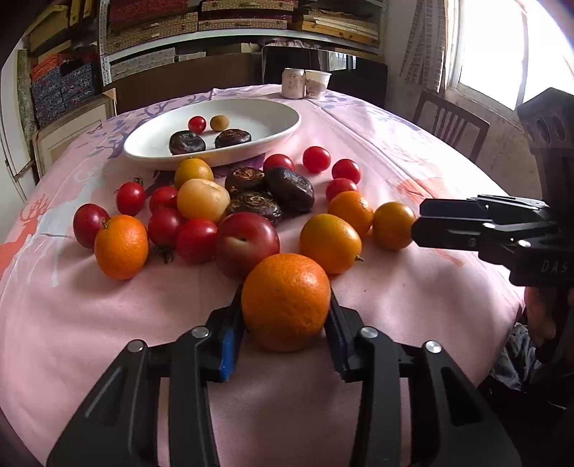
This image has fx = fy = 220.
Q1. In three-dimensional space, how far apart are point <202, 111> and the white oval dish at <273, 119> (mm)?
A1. 144 mm

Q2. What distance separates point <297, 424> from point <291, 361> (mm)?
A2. 33 mm

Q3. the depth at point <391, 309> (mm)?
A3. 118 mm

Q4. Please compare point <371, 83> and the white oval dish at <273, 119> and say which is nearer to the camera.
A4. the white oval dish at <273, 119>

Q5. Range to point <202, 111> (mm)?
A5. 346 mm

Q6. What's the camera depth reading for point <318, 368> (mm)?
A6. 93 mm

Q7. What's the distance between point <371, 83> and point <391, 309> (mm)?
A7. 1689 mm

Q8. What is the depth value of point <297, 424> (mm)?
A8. 72 mm

